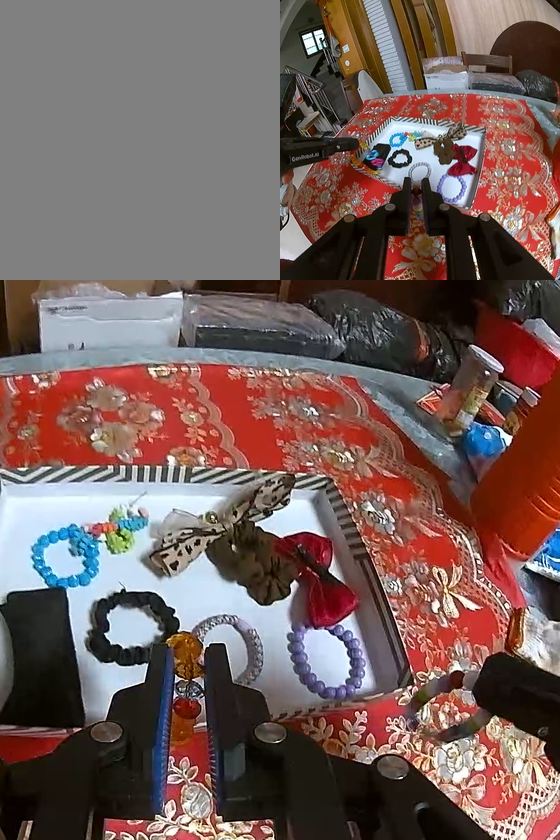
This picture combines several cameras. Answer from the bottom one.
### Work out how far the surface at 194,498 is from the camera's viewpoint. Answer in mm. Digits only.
373

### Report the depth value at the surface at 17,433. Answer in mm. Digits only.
360

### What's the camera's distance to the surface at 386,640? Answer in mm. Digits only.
324

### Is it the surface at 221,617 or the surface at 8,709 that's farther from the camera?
surface at 221,617

